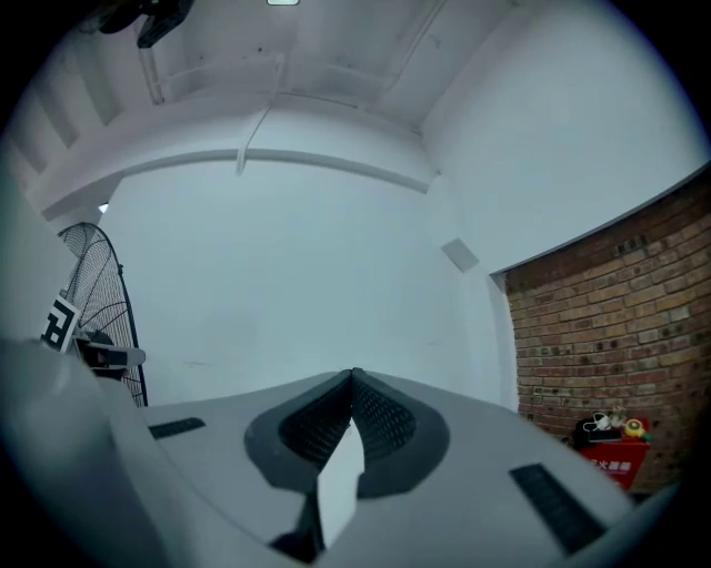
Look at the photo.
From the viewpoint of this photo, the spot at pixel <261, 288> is 59.0 cm away.
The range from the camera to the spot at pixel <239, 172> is 68.1 cm.
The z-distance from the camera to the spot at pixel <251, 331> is 53.9 cm.
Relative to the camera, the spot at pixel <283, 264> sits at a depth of 64.1 cm.
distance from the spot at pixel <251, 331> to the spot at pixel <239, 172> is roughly 80.9 cm
